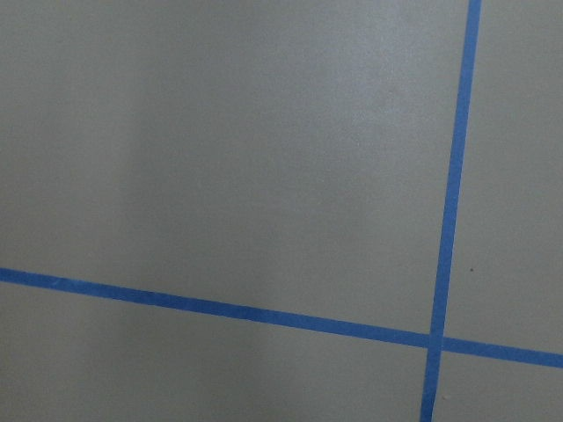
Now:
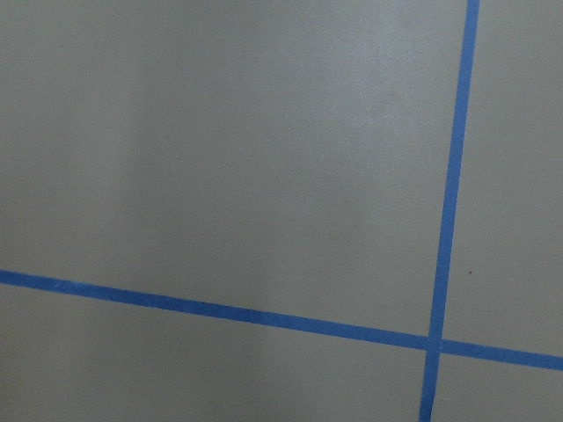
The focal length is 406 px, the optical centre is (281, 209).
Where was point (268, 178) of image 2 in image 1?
[268, 174]
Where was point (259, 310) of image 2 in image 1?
[260, 308]
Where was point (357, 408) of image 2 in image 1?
[358, 406]
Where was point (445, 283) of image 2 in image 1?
[447, 280]
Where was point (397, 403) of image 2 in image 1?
[398, 401]
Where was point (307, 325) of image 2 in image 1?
[307, 323]
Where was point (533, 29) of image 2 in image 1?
[536, 23]
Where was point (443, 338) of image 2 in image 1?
[445, 335]
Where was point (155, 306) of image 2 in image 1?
[154, 304]
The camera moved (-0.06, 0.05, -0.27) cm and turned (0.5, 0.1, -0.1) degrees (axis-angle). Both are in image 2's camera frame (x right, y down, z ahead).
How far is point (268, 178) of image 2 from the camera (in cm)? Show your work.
Match in image 1: (268, 174)
Lens distortion: small
Without the rotation = (268, 174) rotated by (-0.5, -0.1, 0.1) degrees = (267, 178)
Shift in x = 267 − 268 = -1 px, too small to triangulate
Depth ≈ 31.8 cm
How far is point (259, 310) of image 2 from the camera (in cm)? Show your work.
Match in image 1: (260, 308)
Lens distortion: small
Without the rotation = (260, 308) rotated by (-0.5, -0.1, 0.1) degrees = (259, 312)
Shift in y = 312 − 310 = 2 px, too small to triangulate
Depth ≈ 30.6 cm
